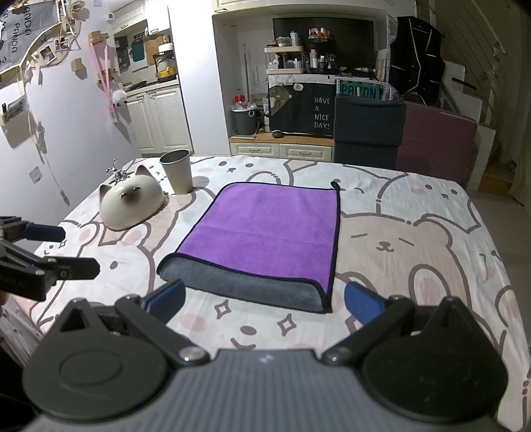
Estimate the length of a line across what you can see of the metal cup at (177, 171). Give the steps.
Actual size ~ 6.6 cm
Endpoints: (165, 172), (191, 171)
Size in the image = sqrt((191 - 165)**2 + (172 - 171)**2) = 26 px
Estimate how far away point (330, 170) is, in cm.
67.1
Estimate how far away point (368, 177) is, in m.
0.632
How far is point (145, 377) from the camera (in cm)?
4.4
